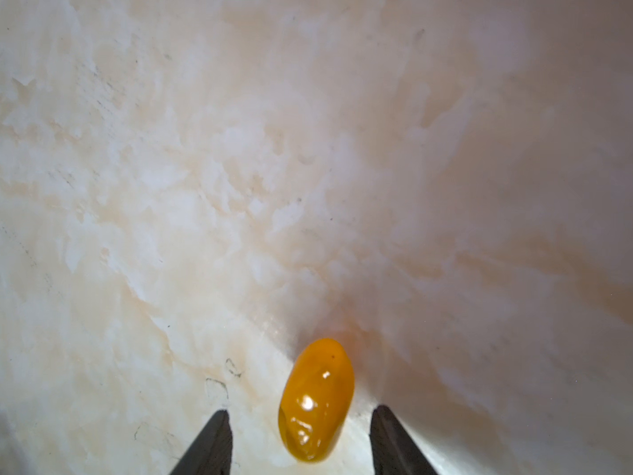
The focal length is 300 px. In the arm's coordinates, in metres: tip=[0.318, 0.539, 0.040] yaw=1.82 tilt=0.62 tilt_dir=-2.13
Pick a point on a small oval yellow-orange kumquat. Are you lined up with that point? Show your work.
Small oval yellow-orange kumquat: pixel (316, 400)
Going straight down, the gripper lands at: (297, 424)
Error right in the picture ≈ 0.008 m
Error up in the picture ≈ 0.009 m
Picture right, in the arm's axes = (cos(yaw), sin(yaw)) = (cos(1.82), sin(1.82)) = (-0.247, 0.969)
Picture up, in the arm's axes = (-sin(yaw), cos(yaw)) = (-0.969, -0.247)
Move = error right * picture right + error up * picture up = 0.008 * (-0.247, 0.969) + 0.009 * (-0.969, -0.247) = (-0.011, 0.006) m
Target = tip + move = (0.318, 0.539) + (-0.011, 0.006) = (0.307, 0.545) m
Distance to move = sqrt((-0.011)^2 + 0.006^2) = 0.013 m
Lined up (within 0.02 m)? 0.013 < 0.02, so yes
